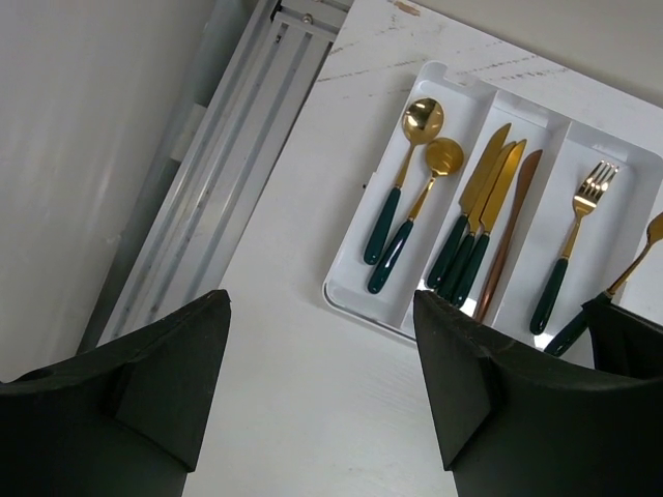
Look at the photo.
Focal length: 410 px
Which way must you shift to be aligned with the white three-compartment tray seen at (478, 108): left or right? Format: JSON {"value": "right"}
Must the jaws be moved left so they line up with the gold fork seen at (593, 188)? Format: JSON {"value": false}
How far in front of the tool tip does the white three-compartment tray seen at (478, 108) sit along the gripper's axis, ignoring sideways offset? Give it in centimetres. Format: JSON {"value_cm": 31.3}
